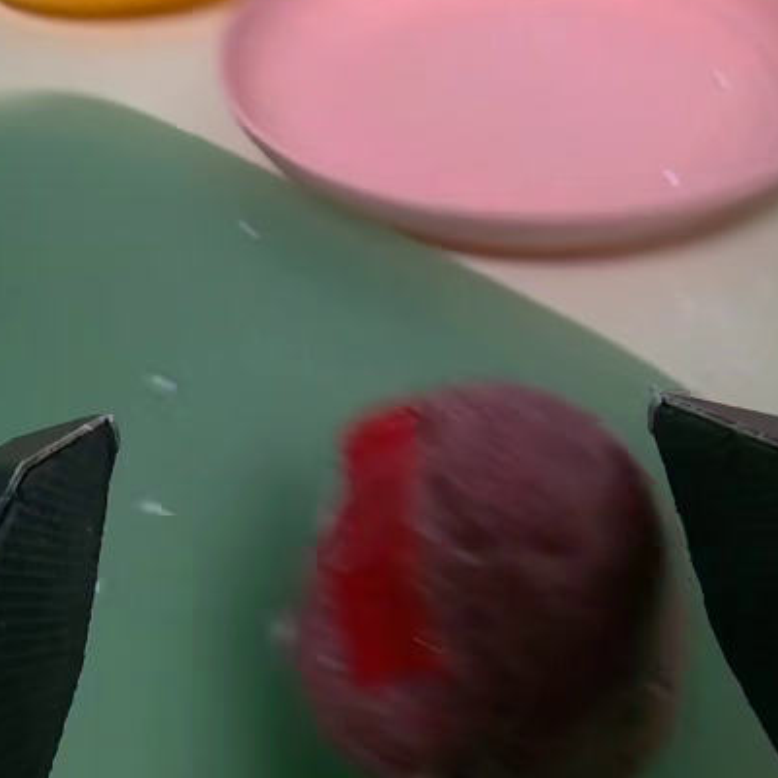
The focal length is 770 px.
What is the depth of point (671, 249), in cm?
19.7
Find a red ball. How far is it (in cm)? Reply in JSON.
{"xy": [487, 623], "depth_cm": 8.7}
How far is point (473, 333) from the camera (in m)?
0.18
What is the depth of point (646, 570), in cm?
9.3
